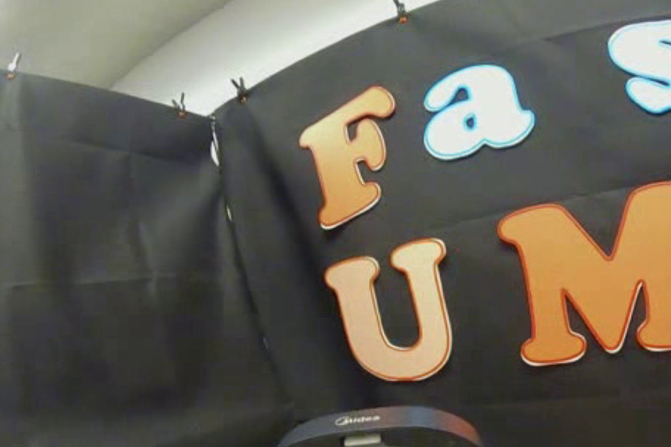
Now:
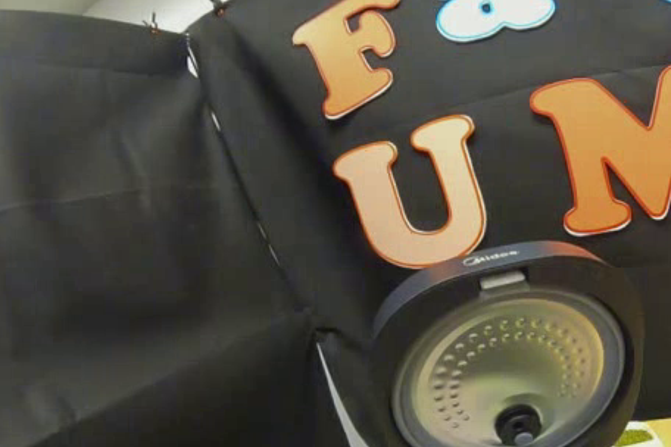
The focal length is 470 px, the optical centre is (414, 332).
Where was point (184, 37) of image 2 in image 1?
[209, 121]
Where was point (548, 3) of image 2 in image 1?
[528, 118]
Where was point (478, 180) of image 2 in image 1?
[447, 304]
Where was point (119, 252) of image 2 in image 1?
[123, 335]
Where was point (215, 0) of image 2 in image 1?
[239, 86]
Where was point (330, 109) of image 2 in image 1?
[325, 219]
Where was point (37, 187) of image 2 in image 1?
[56, 267]
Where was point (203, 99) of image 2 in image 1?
[220, 189]
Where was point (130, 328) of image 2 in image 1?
[123, 404]
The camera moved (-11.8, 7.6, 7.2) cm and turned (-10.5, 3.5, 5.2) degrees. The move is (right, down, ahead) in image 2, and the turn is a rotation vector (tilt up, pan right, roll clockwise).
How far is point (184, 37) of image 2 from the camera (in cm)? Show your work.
Match in image 1: (209, 121)
Lens distortion: too large to triangulate
Depth: about 101.5 cm
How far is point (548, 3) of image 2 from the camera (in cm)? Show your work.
Match in image 1: (528, 118)
Lens distortion: too large to triangulate
Depth: about 62.5 cm
